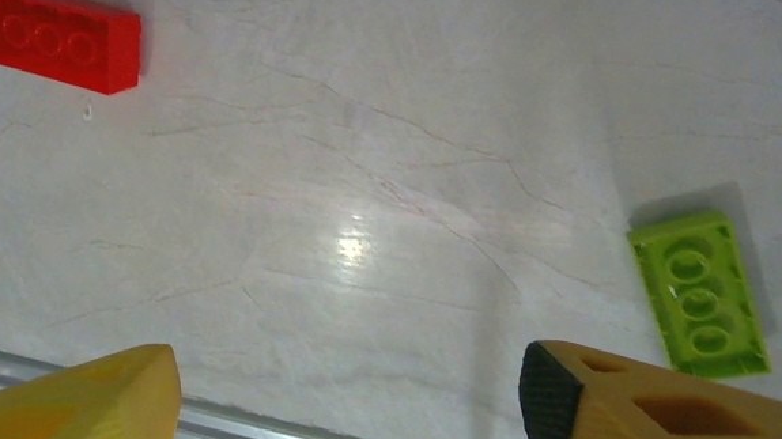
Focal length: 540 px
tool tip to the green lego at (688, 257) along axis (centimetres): 9
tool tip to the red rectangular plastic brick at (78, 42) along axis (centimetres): 15
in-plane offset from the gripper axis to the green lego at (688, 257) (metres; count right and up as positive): (+0.12, -0.04)
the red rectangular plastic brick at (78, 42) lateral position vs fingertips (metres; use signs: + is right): -0.11
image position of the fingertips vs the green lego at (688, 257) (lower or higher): lower
